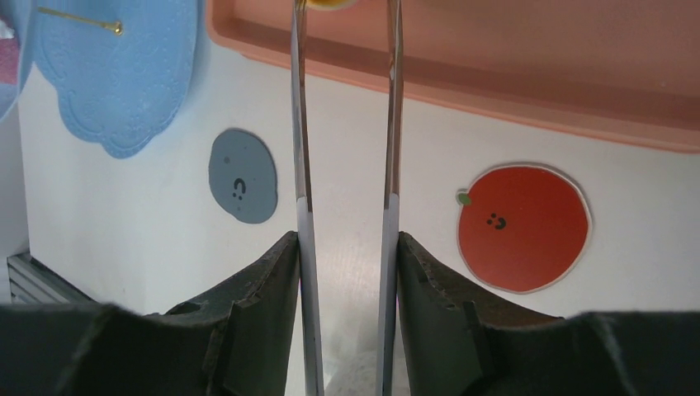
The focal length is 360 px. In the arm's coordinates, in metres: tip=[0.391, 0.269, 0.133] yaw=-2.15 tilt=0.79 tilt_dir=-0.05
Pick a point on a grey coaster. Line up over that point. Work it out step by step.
Grey coaster: at (241, 164)
Spot straight below the gripper: (427, 186)
Gap right in the picture ≈ -0.173 m
Gap up in the picture ≈ 0.005 m
Picture right, in the arm's axes = (cos(yaw), sin(yaw)) = (cos(-2.15), sin(-2.15)) = (-0.547, -0.837)
Picture up, in the arm's axes = (-sin(yaw), cos(yaw)) = (0.837, -0.547)
Move = gap right * picture right + gap up * picture up = -0.173 * (-0.547, -0.837) + 0.005 * (0.837, -0.547) = (0.099, 0.142) m
Target = tip + move = (0.391, 0.269) + (0.099, 0.142) = (0.490, 0.411) m
Length of the move = sqrt(0.099^2 + 0.142^2) = 0.173 m
Lined up to begin with (within 0.02 m)? 0.173 >= 0.02, so no
